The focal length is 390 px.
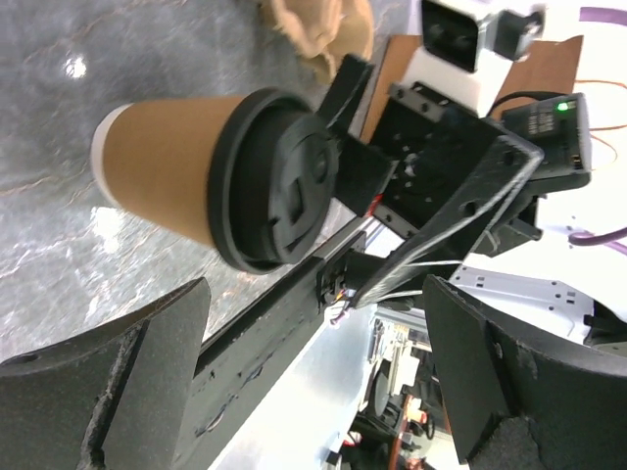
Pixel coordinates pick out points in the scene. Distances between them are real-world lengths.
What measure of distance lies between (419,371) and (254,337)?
134.6cm

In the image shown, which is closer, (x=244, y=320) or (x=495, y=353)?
(x=495, y=353)

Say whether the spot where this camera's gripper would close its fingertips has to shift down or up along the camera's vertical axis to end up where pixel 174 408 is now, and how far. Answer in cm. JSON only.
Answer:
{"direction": "down", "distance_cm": 3.3}

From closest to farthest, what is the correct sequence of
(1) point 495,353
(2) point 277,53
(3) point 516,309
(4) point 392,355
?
(1) point 495,353 < (2) point 277,53 < (3) point 516,309 < (4) point 392,355

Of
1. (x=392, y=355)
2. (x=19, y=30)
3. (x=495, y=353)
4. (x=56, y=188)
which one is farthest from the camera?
(x=392, y=355)

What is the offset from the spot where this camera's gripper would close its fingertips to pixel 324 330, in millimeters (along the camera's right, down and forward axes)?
(11, 133, 469)

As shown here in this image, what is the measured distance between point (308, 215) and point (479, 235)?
0.367 ft

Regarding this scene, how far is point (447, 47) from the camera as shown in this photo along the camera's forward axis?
226 mm

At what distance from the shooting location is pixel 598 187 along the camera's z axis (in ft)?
2.166

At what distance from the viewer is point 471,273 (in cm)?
51.2

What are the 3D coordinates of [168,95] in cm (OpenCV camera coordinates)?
(-9.2, -8.7, 23.5)

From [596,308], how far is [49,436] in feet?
1.723

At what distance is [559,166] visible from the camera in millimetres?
265

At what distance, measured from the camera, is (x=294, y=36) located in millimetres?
268

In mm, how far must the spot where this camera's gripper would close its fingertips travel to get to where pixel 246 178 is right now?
49

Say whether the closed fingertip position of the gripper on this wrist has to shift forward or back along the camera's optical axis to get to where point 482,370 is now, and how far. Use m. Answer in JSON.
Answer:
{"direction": "back", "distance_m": 0.054}

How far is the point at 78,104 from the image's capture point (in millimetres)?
185

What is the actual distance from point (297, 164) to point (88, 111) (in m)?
0.115

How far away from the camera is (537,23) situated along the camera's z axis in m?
0.200

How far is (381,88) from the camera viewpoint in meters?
0.598

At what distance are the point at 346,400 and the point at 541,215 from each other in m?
0.679

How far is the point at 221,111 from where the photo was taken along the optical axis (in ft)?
0.523

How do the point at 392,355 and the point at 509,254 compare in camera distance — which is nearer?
the point at 509,254

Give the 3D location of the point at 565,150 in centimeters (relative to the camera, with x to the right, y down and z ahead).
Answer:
(16.7, -5.8, 25.7)

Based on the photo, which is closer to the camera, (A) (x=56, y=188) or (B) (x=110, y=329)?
(B) (x=110, y=329)

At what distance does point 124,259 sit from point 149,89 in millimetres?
102

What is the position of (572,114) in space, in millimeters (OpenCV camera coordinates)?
(170, -82, 254)
